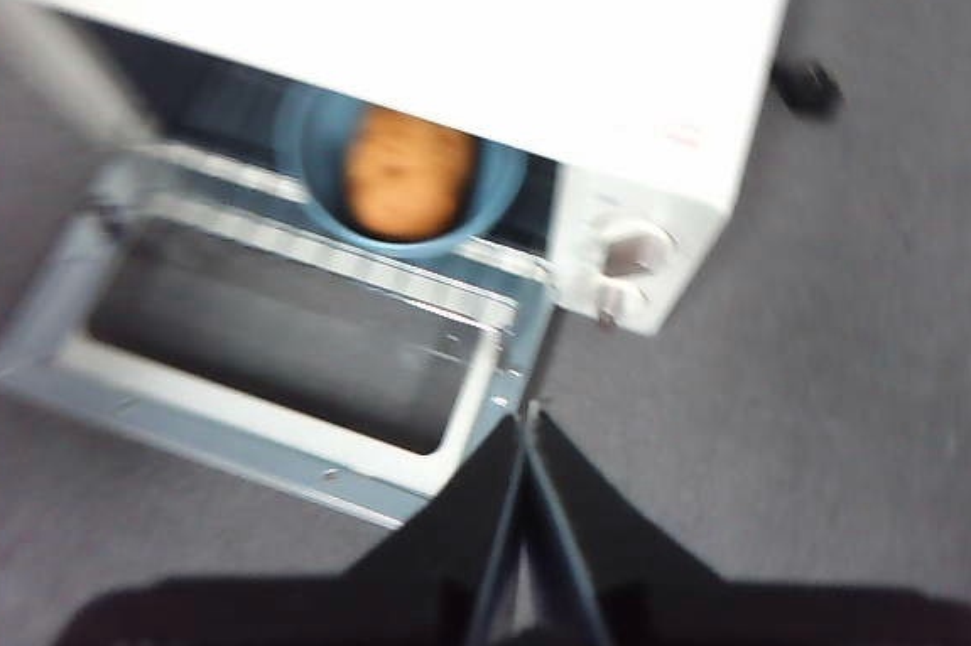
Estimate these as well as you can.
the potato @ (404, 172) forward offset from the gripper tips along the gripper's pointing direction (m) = 0.265
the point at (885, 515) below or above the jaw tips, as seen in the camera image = below
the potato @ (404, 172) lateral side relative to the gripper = left
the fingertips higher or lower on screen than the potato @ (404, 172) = lower
